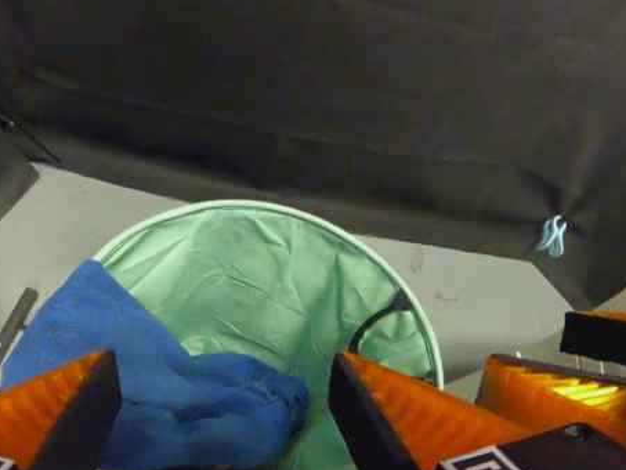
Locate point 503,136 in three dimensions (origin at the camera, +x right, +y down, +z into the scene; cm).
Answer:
(40.8, -21.6, 84.8)

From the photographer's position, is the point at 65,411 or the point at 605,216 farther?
the point at 605,216

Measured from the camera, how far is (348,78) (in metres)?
0.710

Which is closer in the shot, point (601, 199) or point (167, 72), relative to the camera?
point (167, 72)

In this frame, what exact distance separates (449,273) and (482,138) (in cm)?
43.8

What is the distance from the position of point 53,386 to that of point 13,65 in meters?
0.824

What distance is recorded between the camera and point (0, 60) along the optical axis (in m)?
0.622

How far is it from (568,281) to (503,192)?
437 millimetres

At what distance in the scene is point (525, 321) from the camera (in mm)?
1115

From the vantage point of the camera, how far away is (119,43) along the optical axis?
61.5 centimetres

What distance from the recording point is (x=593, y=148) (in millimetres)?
830

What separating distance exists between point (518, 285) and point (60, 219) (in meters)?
1.229

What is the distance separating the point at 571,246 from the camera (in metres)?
1.062

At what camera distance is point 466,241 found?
1143 millimetres

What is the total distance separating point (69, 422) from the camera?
0.329ft

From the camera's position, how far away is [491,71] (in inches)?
27.97

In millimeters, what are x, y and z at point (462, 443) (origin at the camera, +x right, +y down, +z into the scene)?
(42, 64, 102)

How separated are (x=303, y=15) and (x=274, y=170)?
1.300 feet

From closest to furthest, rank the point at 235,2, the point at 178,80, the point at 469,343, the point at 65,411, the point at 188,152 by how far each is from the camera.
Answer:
the point at 65,411 < the point at 235,2 < the point at 178,80 < the point at 188,152 < the point at 469,343

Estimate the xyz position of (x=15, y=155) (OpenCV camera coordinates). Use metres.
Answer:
(-0.711, -0.199, 0.874)

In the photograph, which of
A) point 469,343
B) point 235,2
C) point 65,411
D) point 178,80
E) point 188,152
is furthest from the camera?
point 469,343

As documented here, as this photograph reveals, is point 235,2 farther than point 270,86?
No

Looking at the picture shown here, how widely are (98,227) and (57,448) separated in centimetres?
96.5
